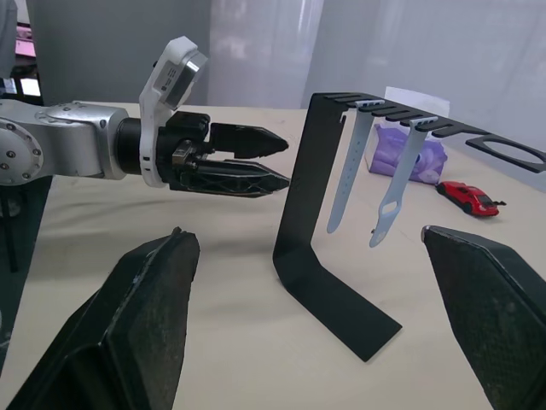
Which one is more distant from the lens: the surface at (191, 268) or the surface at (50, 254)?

the surface at (50, 254)

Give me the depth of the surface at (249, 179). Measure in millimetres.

259 mm

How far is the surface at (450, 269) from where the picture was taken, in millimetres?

86 mm

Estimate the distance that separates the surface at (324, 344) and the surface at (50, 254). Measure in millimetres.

243 mm

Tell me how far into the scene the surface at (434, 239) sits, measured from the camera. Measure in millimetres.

95 mm

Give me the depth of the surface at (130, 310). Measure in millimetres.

60 mm

